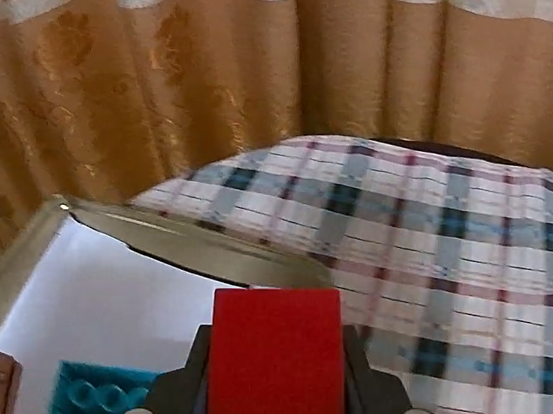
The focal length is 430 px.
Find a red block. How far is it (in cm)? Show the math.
Position in the image: (277, 362)
Opposite edges: (207, 375), (343, 375)
Span in the image = 343 - 207 = 136 px
Actual span ≈ 3.1 cm
Distance = focal length · actual span / span in the image = 430 · 3.1 / 136 = 9.8 cm
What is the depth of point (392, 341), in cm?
23.8
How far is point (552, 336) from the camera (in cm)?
22.1
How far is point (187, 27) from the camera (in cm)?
41.9
